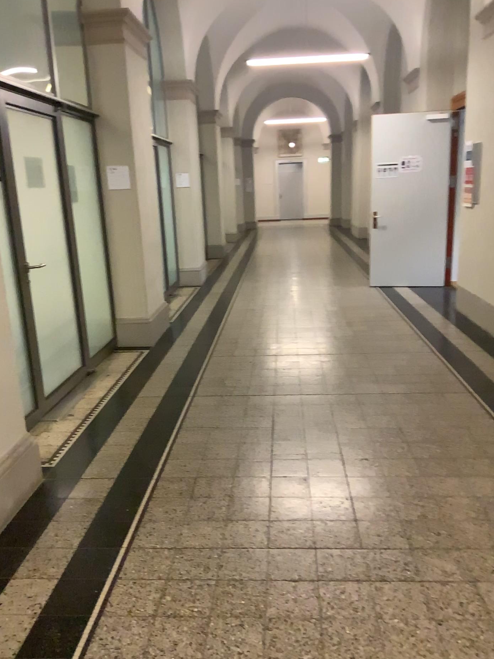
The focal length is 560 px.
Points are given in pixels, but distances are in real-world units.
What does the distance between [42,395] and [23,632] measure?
6.99 ft

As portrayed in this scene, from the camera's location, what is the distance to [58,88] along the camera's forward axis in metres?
4.32

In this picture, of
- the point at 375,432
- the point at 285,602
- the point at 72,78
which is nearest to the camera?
the point at 285,602

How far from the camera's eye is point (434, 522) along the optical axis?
2.55 meters

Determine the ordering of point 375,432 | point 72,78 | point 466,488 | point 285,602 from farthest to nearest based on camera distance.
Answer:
point 72,78 > point 375,432 > point 466,488 > point 285,602

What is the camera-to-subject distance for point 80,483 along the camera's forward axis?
3014 mm

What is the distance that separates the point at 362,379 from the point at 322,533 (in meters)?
2.03

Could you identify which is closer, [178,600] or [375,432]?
[178,600]

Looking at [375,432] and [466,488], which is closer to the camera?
[466,488]

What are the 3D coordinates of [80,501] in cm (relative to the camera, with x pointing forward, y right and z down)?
(284, -84, 86)

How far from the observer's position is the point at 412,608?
2.06 metres

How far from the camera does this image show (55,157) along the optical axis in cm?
422

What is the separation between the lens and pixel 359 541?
2446 millimetres

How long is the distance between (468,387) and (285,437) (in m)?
1.59

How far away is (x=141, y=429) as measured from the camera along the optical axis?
367 cm

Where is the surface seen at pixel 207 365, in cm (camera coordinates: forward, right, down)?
(486, -34, 31)

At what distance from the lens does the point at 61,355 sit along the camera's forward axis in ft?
14.2

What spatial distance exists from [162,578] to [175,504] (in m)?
0.55

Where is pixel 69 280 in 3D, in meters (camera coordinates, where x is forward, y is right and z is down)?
(4.50, -1.42, -0.39)

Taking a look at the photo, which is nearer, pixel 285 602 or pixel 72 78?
pixel 285 602

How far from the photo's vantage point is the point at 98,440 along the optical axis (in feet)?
11.6

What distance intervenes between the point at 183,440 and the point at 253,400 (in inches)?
29.4

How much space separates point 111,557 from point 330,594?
3.03 ft
